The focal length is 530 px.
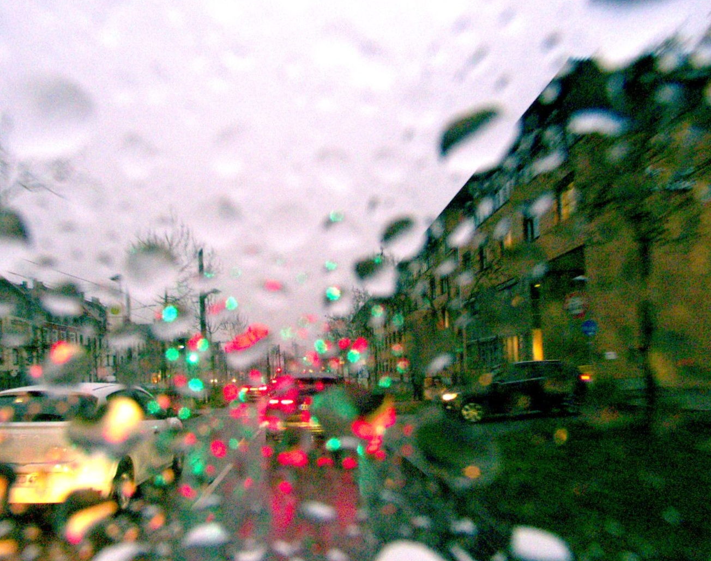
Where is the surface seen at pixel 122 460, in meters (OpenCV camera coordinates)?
(-2.56, 1.92, 5.31)

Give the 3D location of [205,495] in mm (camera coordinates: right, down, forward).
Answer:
(-1965, 2752, 6387)

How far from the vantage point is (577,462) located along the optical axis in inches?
284

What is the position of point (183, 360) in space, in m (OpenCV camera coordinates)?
(-8.10, 3.63, 23.69)

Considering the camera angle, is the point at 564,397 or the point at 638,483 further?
the point at 564,397

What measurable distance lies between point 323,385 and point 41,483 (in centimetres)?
573

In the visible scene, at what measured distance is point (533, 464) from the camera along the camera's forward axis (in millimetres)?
7211

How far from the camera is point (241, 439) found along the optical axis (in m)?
9.17

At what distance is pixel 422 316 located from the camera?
19.8 metres

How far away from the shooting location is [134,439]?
566cm

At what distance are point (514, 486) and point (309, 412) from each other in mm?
4342

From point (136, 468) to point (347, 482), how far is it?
4.43m

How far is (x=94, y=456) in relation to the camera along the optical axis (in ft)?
15.2

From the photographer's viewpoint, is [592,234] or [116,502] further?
[592,234]

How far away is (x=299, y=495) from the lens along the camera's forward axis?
8.99 meters

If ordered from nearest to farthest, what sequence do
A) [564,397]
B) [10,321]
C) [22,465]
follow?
[22,465], [564,397], [10,321]

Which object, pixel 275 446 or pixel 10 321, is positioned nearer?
pixel 275 446

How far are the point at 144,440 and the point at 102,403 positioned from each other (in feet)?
4.01

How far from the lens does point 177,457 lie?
7.61 metres

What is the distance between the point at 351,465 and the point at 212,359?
24.9 meters

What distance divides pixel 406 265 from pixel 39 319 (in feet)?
81.2

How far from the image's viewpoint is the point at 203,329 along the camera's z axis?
32836 mm

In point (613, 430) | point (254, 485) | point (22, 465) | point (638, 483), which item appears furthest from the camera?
point (613, 430)
